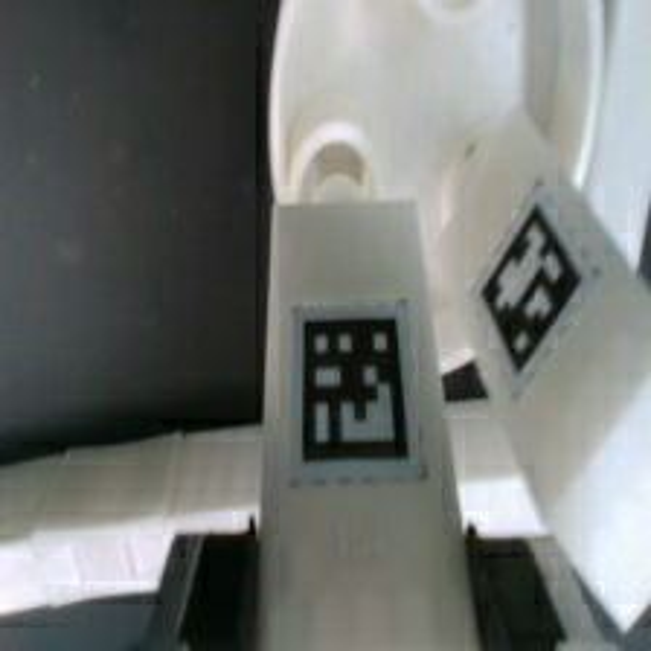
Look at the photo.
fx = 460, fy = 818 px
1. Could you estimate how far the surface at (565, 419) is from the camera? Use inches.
about 4.2 inches
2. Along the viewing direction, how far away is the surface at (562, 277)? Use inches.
about 4.6 inches
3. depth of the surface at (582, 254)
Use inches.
about 4.5 inches
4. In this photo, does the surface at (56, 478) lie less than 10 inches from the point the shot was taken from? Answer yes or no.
yes
